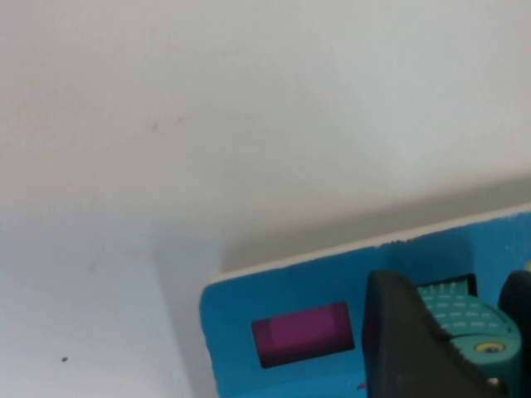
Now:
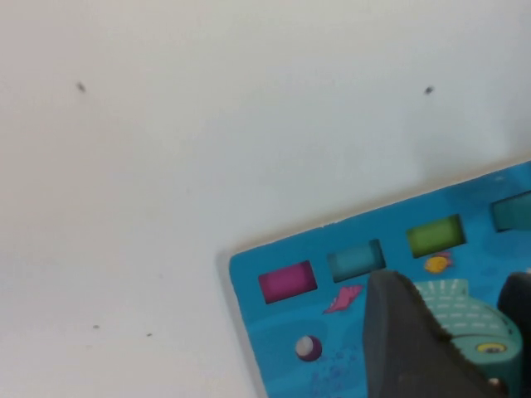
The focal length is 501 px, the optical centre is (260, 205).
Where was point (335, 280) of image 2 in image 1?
hidden
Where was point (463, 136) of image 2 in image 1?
out of view
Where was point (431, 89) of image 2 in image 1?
out of view
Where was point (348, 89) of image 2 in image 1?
out of view
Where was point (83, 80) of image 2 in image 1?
out of view
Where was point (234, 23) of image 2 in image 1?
out of view
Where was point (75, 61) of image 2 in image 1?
out of view
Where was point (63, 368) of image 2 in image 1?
out of view
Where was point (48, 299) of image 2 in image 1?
out of view
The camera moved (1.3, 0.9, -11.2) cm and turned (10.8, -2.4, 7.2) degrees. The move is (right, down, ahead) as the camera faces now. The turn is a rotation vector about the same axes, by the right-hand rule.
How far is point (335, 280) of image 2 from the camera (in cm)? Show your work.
Match in image 1: hidden, so can't triangulate
Depth ≈ 22.6 cm
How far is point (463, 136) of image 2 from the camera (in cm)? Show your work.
Match in image 1: out of view, so can't triangulate
Depth ≈ 22.3 cm
